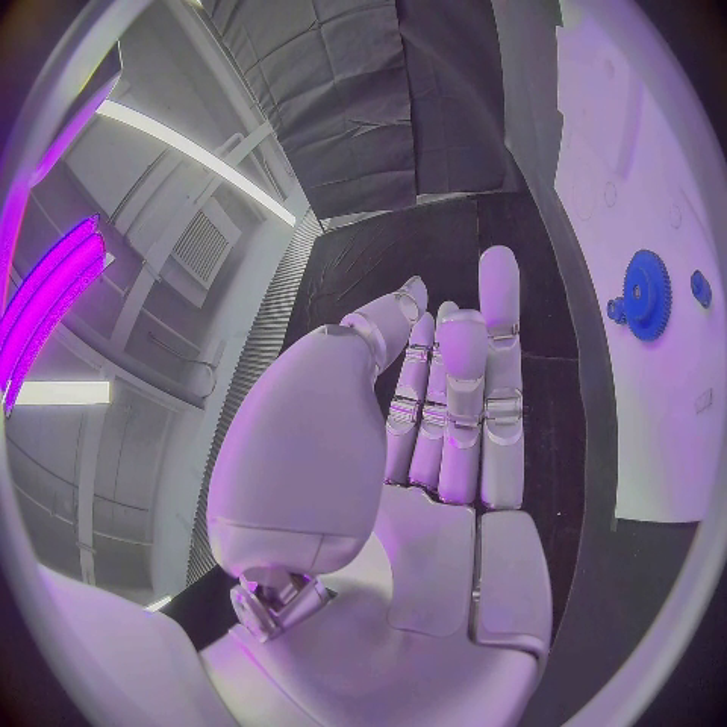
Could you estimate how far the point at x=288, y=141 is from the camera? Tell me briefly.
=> 94.2cm, roughly.
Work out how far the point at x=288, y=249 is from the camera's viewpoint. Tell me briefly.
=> That's 165.9cm.
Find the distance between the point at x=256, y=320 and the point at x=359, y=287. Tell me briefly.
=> I get 87.2cm.
